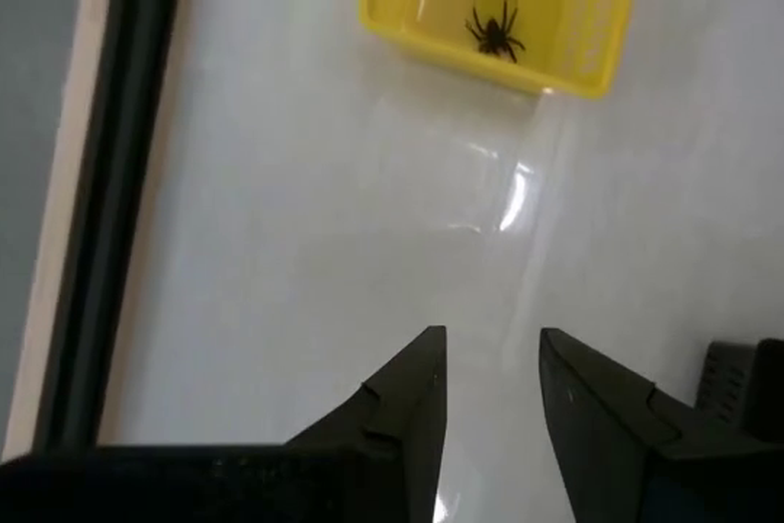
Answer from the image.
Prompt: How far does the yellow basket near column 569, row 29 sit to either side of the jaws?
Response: 51 millimeters right

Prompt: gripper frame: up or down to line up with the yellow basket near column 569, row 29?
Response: up

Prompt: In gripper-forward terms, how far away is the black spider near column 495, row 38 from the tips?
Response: 178 millimeters

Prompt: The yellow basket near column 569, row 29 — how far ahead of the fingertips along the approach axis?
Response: 180 millimeters

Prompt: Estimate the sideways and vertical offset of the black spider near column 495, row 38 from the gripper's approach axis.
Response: 12 millimeters right / 84 millimeters up

